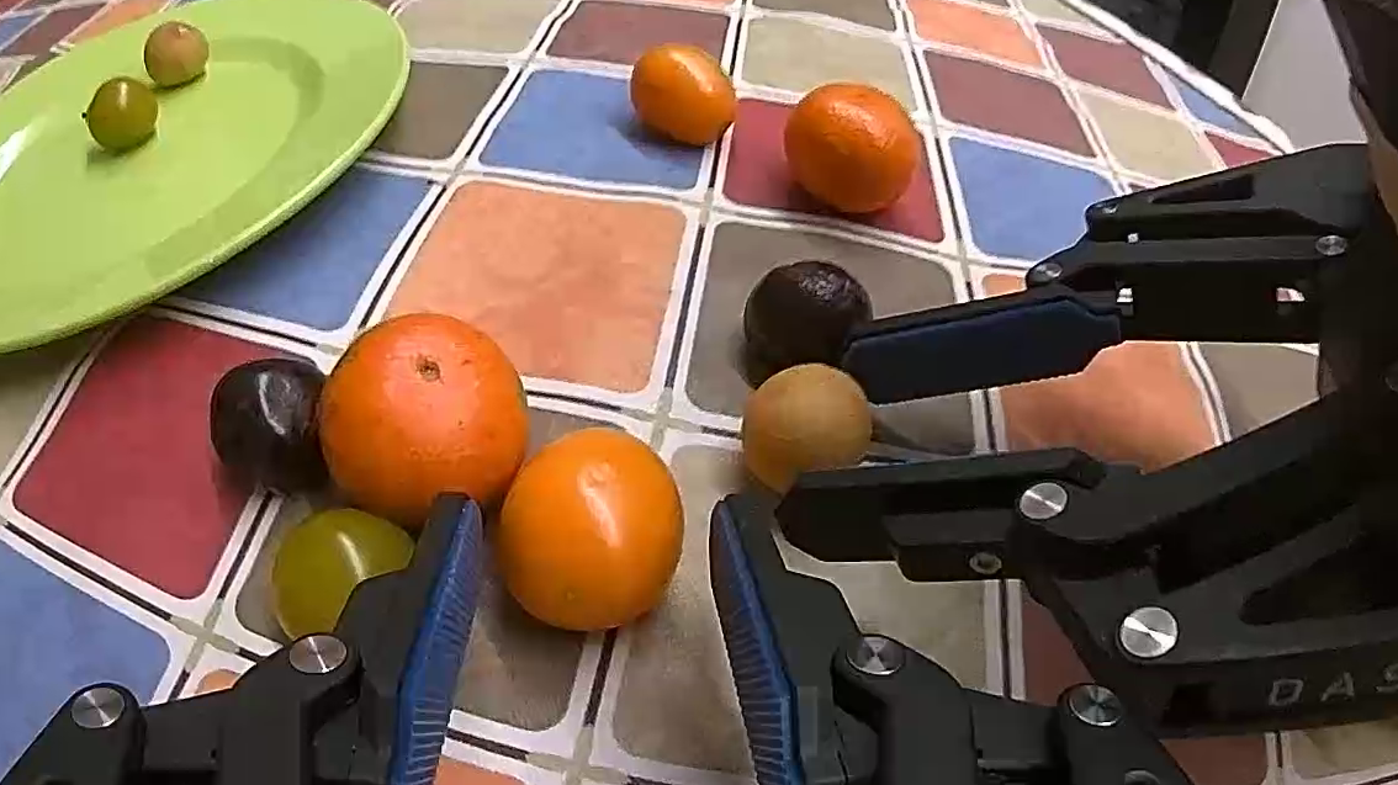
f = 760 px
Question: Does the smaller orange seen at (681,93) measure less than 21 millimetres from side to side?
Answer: no

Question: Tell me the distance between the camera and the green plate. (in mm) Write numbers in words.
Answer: two hundred eight millimetres

